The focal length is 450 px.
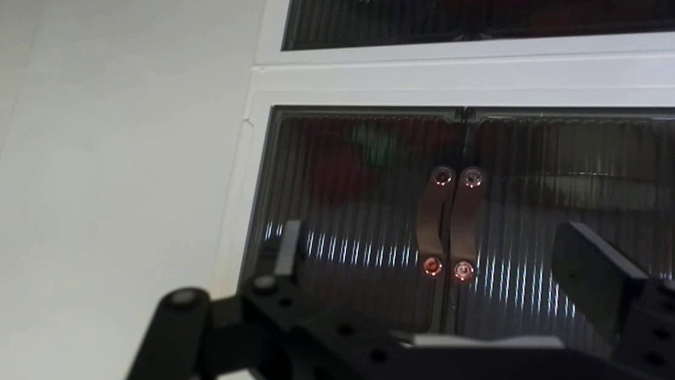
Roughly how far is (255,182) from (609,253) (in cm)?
35.8

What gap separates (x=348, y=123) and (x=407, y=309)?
0.587 feet

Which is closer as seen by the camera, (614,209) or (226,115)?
(614,209)

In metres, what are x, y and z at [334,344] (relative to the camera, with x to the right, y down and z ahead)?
(-0.001, 0.030, 0.087)

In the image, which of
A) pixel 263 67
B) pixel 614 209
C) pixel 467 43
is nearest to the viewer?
pixel 614 209

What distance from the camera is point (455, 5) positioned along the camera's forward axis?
16.12 inches

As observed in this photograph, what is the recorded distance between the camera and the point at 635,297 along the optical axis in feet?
0.39

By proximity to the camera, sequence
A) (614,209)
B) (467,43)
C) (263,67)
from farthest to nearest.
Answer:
(263,67) > (467,43) > (614,209)

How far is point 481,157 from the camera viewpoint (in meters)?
0.38

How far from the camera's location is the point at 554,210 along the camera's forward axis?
0.34m

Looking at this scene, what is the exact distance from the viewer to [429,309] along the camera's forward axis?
1.197 feet

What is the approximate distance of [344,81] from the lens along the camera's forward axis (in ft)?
1.43

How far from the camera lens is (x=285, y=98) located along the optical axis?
459 mm

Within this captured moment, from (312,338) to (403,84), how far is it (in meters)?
0.35

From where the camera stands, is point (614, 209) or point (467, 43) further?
point (467, 43)

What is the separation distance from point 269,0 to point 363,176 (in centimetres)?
23.7

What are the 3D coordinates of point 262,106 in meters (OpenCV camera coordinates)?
(-0.078, -0.086, 0.466)

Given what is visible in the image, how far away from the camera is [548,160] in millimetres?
355

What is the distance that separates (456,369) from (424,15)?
1.296ft

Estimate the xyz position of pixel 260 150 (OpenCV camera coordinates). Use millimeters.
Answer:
(-78, -40, 456)

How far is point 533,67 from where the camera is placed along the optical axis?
36.8 cm

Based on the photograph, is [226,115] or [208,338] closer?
[208,338]

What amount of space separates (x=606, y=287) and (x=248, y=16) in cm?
48.5
